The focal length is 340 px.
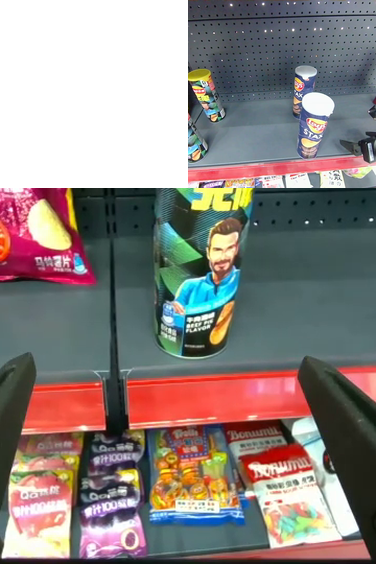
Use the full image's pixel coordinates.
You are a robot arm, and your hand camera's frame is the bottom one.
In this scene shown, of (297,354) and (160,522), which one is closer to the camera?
(297,354)

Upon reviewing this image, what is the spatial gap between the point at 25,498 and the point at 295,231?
1.995 feet

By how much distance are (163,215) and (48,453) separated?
1.785ft

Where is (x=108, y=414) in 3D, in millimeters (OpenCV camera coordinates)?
(-64, 31, 267)

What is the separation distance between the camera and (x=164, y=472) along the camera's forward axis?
0.62 metres

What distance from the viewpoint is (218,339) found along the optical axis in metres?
0.28

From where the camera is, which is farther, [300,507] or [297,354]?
[300,507]

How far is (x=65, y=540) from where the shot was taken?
52.8 cm

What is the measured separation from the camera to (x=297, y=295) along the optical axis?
0.38m

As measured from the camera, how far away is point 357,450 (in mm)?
97

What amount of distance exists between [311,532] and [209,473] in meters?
0.19

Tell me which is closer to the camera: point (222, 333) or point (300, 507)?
point (222, 333)

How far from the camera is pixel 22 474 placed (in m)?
0.58

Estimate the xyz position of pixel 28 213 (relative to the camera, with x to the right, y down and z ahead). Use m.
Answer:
(-0.159, -0.162, 0.324)

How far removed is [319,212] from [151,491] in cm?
51.1

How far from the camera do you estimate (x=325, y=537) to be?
596 millimetres

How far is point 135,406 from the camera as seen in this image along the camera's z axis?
26.3 cm
